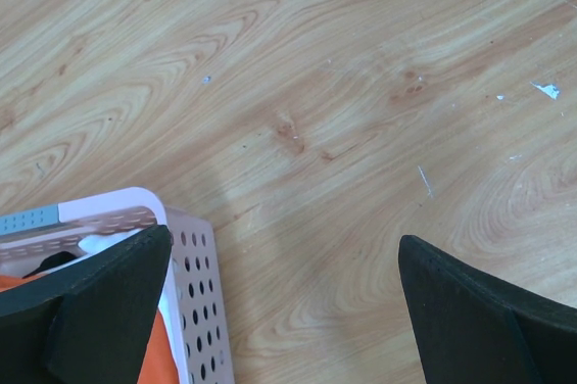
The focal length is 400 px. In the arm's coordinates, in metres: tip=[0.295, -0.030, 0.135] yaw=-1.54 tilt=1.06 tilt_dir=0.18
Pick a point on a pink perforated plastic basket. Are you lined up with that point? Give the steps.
Pink perforated plastic basket: at (197, 289)
Spot straight below the gripper: (331, 248)
Offset right in the picture ≈ -0.071 m
Offset up in the picture ≈ -0.027 m
Picture right, in the arm's axes = (cos(yaw), sin(yaw)) = (cos(-1.54), sin(-1.54)) = (0.031, -1.000)
Picture up, in the arm's axes = (-sin(yaw), cos(yaw)) = (1.000, 0.031)
Move = offset right * picture right + offset up * picture up = -0.071 * (0.031, -1.000) + (-0.027) * (1.000, 0.031) = (-0.029, 0.070) m
New position = tip + move = (0.295, -0.030) + (-0.029, 0.070) = (0.266, 0.040) m
Length of the move = sqrt((-0.029)^2 + 0.070^2) = 0.076 m
Lined up (within 0.02 m)? 0.076 >= 0.02, so no
